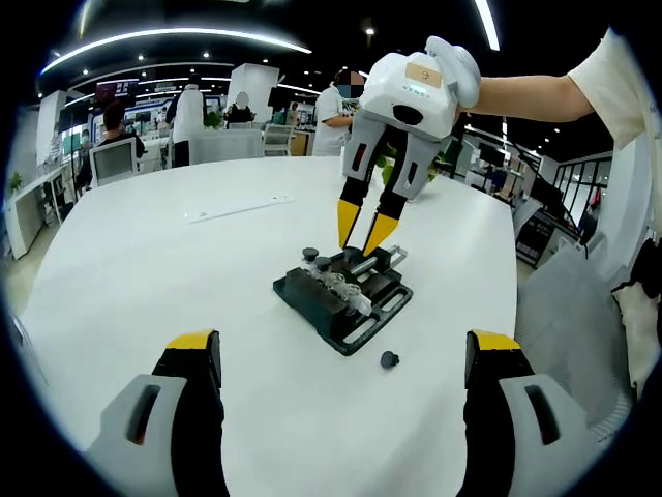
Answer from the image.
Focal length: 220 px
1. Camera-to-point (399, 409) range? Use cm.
15.1
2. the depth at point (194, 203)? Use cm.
46.2
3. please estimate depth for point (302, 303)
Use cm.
22.9
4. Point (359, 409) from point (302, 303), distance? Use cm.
12.6
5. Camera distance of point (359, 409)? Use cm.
15.0
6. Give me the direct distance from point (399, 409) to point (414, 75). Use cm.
26.6
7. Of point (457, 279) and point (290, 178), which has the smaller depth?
point (457, 279)
